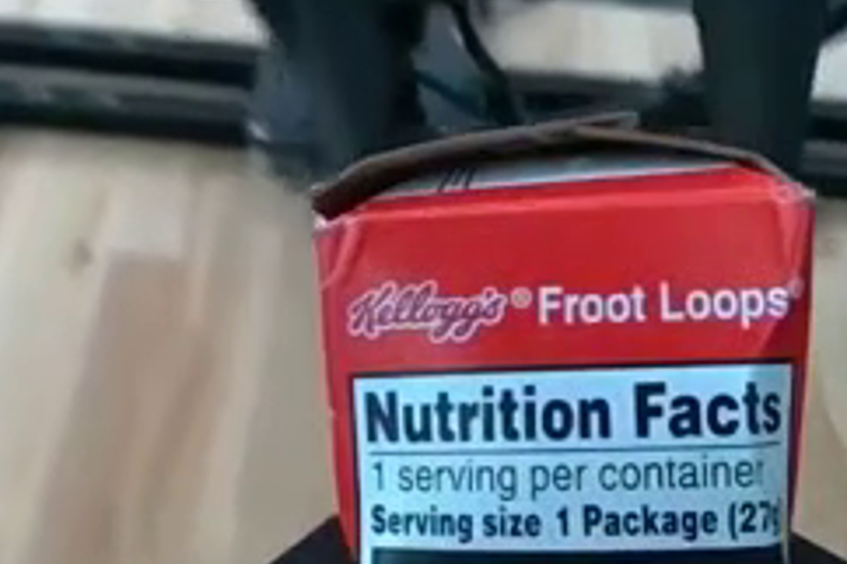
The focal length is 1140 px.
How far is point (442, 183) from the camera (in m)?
0.093
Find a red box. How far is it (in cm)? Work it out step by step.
Position in the image: (565, 260)
Edge pixels: (358, 558), (781, 554)
Size in pixels = sqrt((781 - 358)^2 + (558 - 554)^2) = 423 px
Real size ≈ 3.4 cm
Depth = focal length * real size / size in pixels = 1140 * 3.4 / 423 = 9.2 cm
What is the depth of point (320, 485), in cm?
48.6
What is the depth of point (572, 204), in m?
0.087
